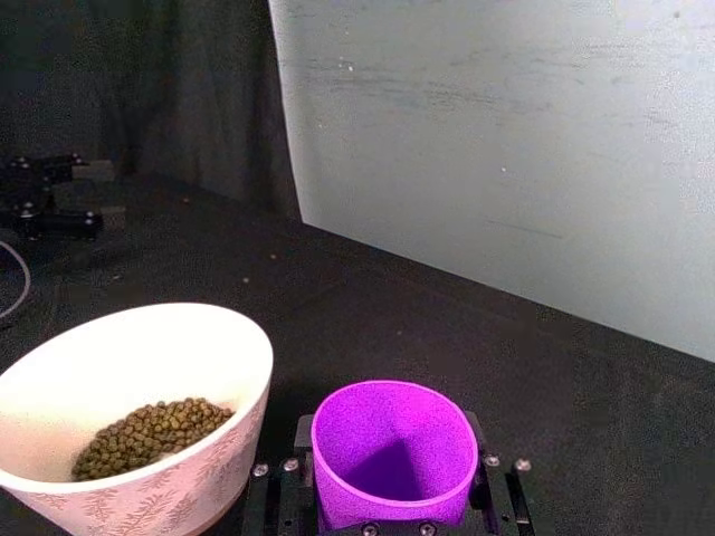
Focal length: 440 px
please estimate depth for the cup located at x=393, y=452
It's about 6.3 inches away.
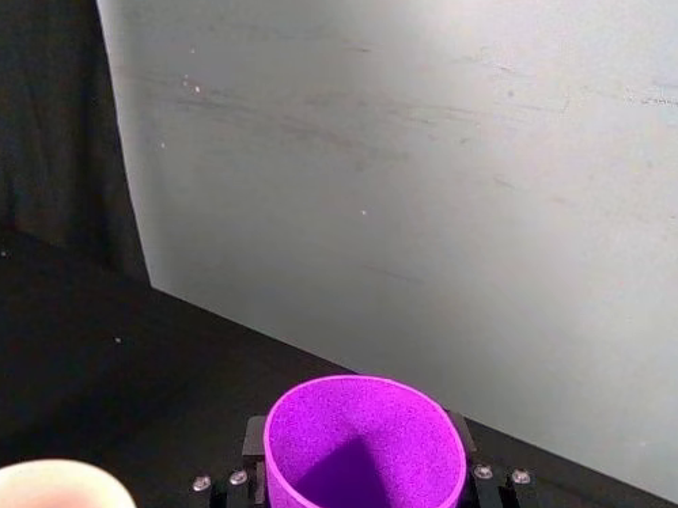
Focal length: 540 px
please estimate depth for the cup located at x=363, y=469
It's about 6.5 inches away.
